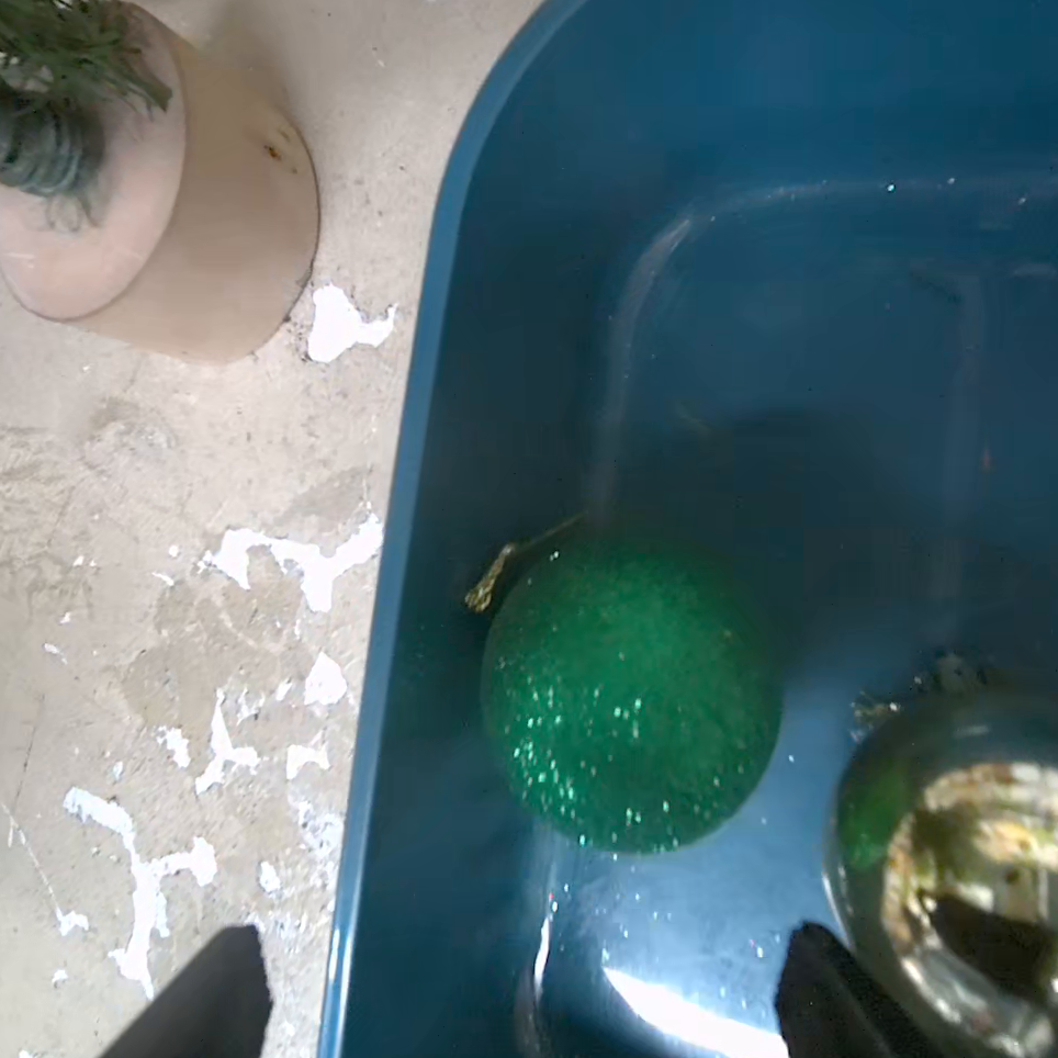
Q: Could you tell me the width of the green bauble at x=627, y=691? Tell me briefly.
A: Just about 5.3 centimeters.
Q: What's the range from the camera to the gold bauble at x=1038, y=887? Tell me briefly.
A: Looks like 10.6 centimeters.
